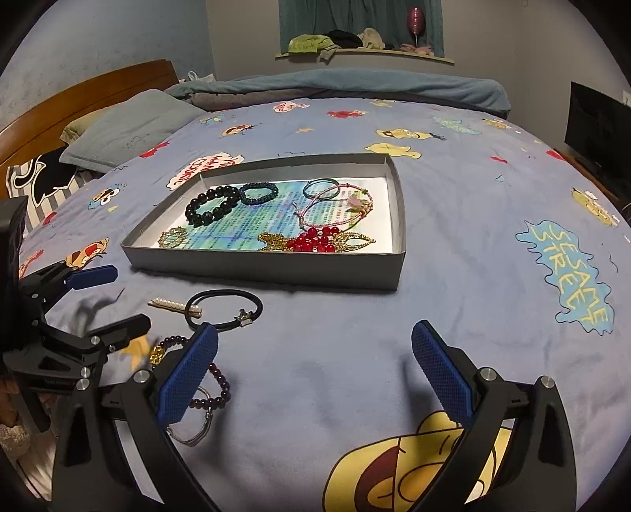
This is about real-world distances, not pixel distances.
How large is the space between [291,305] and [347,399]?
78 mm

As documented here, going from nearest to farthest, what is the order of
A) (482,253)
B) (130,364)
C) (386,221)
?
1. (130,364)
2. (482,253)
3. (386,221)

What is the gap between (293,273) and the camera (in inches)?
6.86

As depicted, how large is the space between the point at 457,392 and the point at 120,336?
0.187 m

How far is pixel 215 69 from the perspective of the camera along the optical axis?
1.716 meters

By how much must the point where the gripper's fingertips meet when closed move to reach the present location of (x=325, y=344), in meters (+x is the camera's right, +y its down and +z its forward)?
(0.007, 0.017, 0.014)

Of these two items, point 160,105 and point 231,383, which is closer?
point 231,383

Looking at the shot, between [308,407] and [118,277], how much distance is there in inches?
10.38

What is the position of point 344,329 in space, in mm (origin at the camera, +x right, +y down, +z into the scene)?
(20, 45, 149)

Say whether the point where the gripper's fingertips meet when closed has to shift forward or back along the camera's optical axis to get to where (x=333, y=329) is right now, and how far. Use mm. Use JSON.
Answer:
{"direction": "forward", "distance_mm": 21}

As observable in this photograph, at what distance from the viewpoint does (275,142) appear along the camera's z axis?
488 millimetres

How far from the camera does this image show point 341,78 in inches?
35.25

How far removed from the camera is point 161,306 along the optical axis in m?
0.183

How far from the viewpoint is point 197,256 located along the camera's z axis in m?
0.185

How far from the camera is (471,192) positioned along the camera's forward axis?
258 mm

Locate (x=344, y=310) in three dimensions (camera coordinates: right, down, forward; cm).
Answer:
(2.1, 3.5, 16.0)

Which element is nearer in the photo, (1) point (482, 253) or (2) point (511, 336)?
(2) point (511, 336)

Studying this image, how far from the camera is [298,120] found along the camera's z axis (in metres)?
0.638

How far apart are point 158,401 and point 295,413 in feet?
0.267

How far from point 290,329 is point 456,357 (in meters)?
0.106

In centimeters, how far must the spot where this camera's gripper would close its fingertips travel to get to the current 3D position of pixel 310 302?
4.0

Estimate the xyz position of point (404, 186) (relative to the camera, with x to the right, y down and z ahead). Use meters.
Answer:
(0.114, -0.089, 0.278)

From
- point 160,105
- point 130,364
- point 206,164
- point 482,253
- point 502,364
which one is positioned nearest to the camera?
point 502,364

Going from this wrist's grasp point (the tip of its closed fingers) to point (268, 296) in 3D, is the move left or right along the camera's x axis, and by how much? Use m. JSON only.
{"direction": "left", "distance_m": 0.034}

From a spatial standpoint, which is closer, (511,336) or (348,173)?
(511,336)

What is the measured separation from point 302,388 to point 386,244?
0.135 metres

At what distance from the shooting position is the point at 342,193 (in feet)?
0.908
